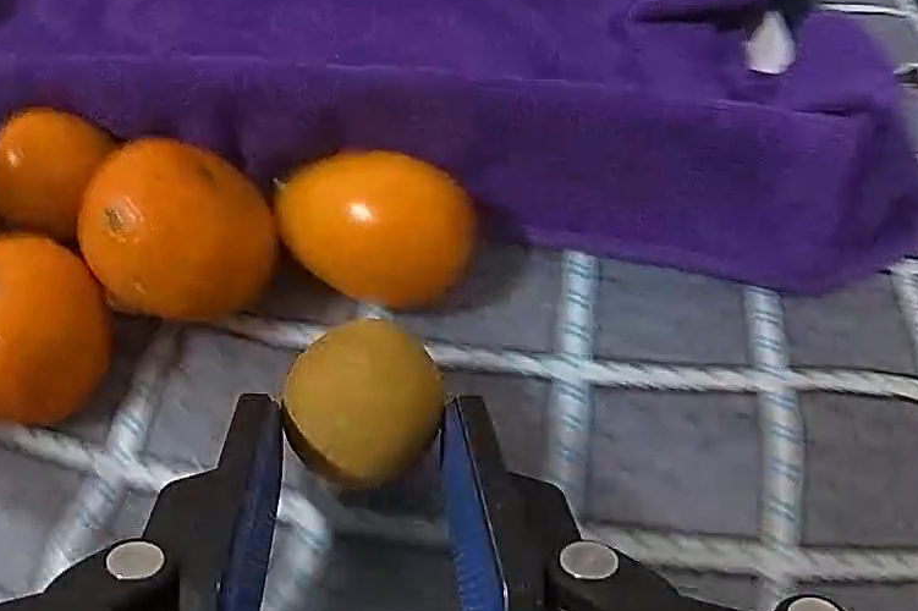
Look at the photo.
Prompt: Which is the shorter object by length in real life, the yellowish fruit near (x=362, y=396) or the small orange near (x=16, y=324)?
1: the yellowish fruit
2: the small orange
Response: 1

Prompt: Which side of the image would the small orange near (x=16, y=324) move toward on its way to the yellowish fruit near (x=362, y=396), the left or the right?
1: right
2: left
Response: 1

